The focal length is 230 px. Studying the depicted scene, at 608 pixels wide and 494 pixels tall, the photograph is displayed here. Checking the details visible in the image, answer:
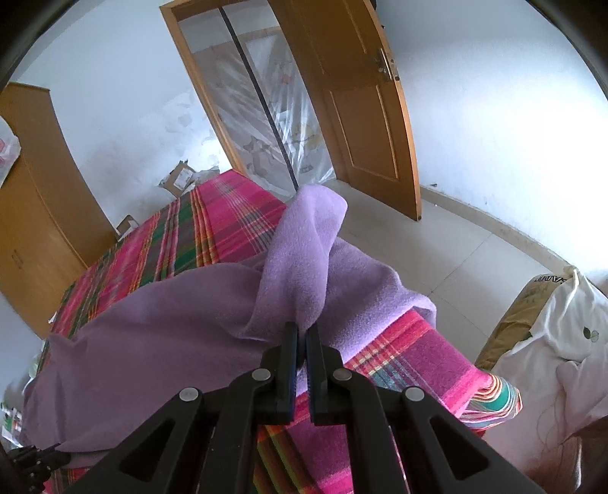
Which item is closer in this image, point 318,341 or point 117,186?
point 318,341

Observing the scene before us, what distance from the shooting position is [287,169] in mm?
1900

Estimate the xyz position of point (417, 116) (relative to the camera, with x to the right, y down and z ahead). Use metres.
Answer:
(0.675, -0.883, 1.040)

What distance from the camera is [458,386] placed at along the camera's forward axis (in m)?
0.090

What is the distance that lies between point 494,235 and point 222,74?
213.1 cm

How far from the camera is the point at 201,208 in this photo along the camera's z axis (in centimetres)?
45.3

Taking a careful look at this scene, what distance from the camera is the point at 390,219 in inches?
53.94

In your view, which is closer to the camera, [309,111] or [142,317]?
[142,317]

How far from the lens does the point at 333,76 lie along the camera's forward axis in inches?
44.68

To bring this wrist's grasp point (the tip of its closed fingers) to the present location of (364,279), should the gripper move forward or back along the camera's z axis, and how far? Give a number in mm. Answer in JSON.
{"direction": "forward", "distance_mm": 28}

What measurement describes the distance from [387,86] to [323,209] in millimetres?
1118

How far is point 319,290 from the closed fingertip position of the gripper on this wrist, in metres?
0.025

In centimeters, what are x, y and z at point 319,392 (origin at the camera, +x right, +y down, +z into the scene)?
(0.6, 4.1, 6.9)

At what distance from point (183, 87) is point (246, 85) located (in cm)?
55.7

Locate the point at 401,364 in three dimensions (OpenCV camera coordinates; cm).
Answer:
(5.4, 5.3, 11.1)

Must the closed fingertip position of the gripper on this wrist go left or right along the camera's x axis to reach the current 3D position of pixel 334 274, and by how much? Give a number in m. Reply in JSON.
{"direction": "right", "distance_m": 0.022}

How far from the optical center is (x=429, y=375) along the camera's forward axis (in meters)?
0.101

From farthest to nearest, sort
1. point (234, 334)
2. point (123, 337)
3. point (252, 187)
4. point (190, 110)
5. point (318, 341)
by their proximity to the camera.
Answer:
point (190, 110) > point (252, 187) > point (123, 337) > point (234, 334) > point (318, 341)

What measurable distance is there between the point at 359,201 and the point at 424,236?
637 millimetres

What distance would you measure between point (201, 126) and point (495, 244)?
1875 millimetres

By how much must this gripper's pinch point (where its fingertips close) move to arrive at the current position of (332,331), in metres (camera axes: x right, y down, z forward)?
(0.016, 0.001, 0.000)

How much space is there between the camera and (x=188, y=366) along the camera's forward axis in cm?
13.4

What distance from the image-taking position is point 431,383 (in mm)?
97

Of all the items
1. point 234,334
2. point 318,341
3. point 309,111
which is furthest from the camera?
point 309,111

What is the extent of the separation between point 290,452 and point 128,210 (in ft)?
5.681

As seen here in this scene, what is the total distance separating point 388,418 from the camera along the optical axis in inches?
2.40

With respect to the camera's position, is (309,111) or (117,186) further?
(309,111)
